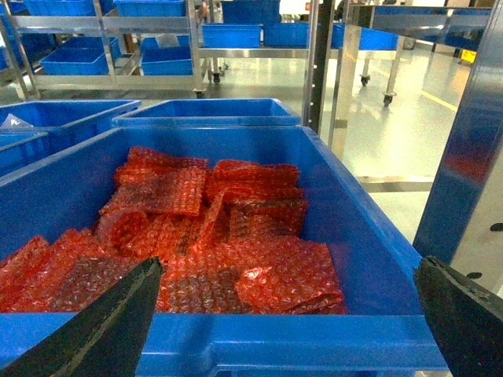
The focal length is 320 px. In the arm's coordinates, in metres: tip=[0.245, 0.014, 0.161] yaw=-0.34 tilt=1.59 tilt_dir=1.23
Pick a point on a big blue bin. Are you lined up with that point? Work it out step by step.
Big blue bin: at (56, 194)
Spot straight below the gripper: (278, 360)
Error right in the image ~ -0.245 m
Error up in the image ~ 0.243 m
Image right, in the arm's axes = (cos(yaw), sin(yaw)) = (cos(-0.34), sin(-0.34)) = (0.943, -0.333)
Image up, in the arm's axes = (-sin(yaw), cos(yaw)) = (0.333, 0.943)
Move = error right * image right + error up * image up = -0.245 * (0.943, -0.333) + 0.243 * (0.333, 0.943) = (-0.150, 0.311) m
Target = tip + move = (0.245, 0.014) + (-0.150, 0.311) = (0.095, 0.325) m
Distance to move = sqrt((-0.150)**2 + 0.311**2) = 0.345 m
Lined up (within 0.02 m)? 0.345 >= 0.02, so no
